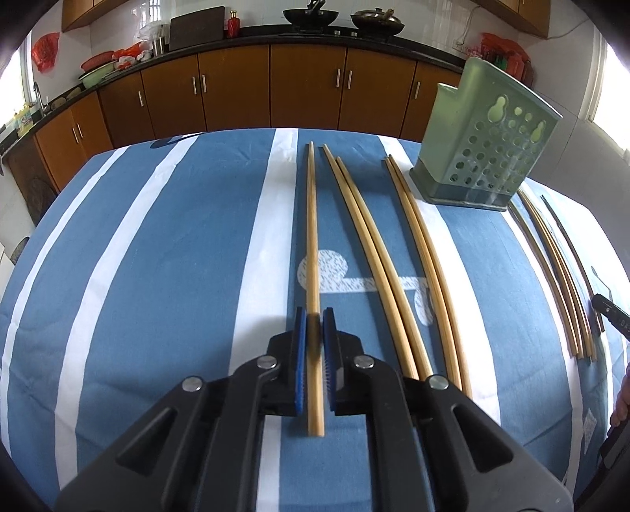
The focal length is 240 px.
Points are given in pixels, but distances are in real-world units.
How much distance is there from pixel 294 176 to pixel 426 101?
1351 millimetres

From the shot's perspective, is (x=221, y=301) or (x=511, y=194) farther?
(x=511, y=194)

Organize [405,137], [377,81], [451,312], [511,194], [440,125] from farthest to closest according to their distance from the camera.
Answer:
[405,137] > [377,81] > [511,194] > [440,125] > [451,312]

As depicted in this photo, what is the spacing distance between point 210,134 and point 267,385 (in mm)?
314

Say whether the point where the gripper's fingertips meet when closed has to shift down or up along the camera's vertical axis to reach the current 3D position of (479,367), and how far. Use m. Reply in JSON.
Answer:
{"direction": "down", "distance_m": 0.035}

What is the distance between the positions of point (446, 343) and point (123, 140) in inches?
74.13

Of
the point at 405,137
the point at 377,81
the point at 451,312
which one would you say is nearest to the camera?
the point at 451,312

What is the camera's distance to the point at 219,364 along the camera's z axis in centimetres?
11.2

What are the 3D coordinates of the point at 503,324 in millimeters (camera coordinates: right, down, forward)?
(140, 50, 134)

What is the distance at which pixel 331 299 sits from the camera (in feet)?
0.465

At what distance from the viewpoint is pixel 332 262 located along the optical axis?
15.9 centimetres

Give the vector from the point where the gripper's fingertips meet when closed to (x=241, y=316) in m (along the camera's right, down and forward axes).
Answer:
(-0.041, -0.001, 0.000)

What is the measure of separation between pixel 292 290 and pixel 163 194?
6.37 inches

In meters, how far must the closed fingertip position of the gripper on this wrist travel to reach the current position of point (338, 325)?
0.014

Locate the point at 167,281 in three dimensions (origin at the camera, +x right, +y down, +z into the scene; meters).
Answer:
(-0.098, 0.017, 0.139)

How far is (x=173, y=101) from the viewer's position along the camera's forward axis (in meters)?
0.991

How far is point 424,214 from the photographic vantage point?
0.199 meters

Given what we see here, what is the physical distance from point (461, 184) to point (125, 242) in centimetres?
30.7

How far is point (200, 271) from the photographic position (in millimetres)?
147

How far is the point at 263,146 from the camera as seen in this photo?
0.822 ft

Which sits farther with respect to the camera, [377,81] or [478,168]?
[377,81]

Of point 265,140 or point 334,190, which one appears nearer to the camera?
point 334,190

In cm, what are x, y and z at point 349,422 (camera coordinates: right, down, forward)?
(1.7, 8.2, 9.9)

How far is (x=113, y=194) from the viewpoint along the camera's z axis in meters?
0.194

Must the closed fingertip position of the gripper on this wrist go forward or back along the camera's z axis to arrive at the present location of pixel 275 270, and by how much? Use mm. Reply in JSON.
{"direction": "forward", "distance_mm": 21}

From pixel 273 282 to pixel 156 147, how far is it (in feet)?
0.896

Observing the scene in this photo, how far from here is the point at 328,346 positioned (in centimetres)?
8.5
